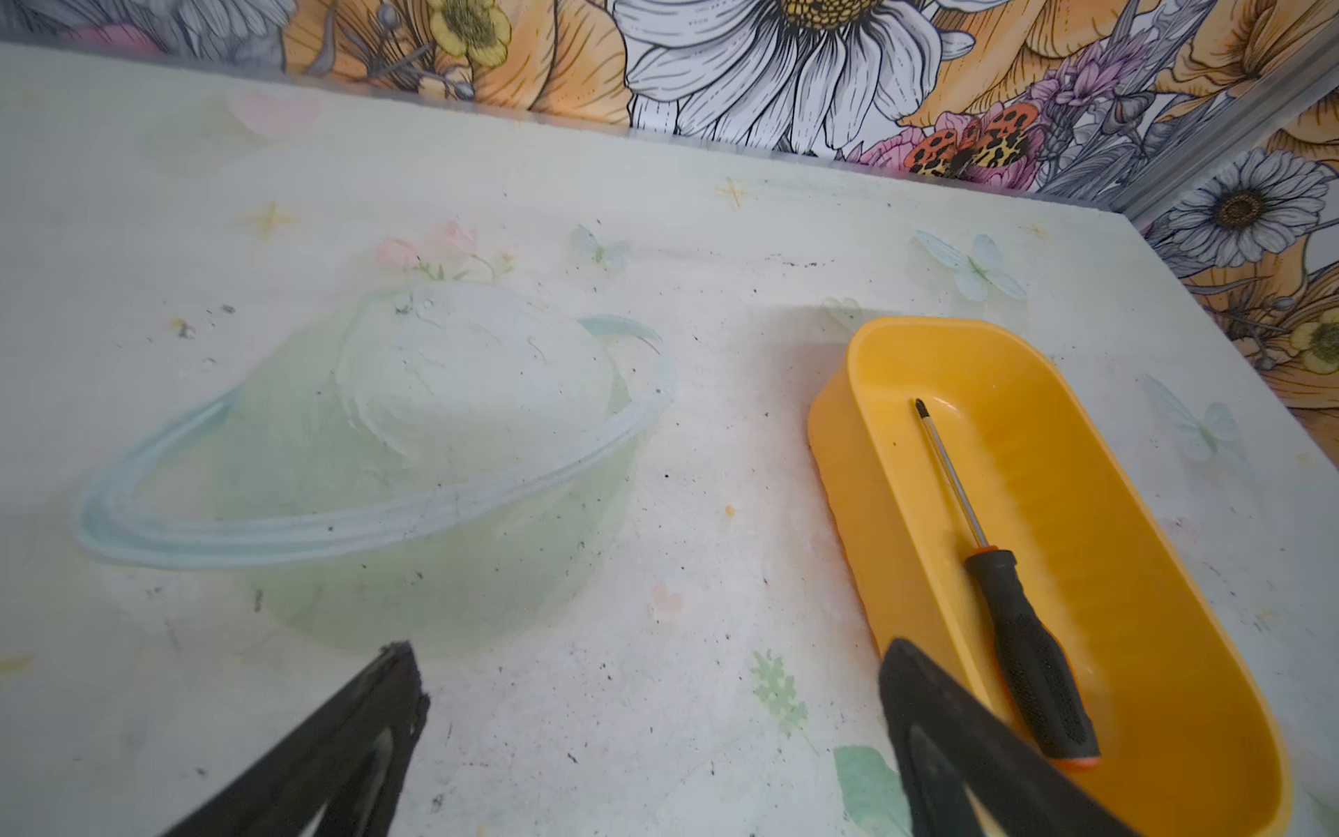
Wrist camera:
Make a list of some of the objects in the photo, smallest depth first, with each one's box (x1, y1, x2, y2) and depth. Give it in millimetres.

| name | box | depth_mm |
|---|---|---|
| yellow plastic bin | [808, 318, 1291, 837] | 231 |
| black screwdriver | [915, 398, 1100, 769] | 246 |

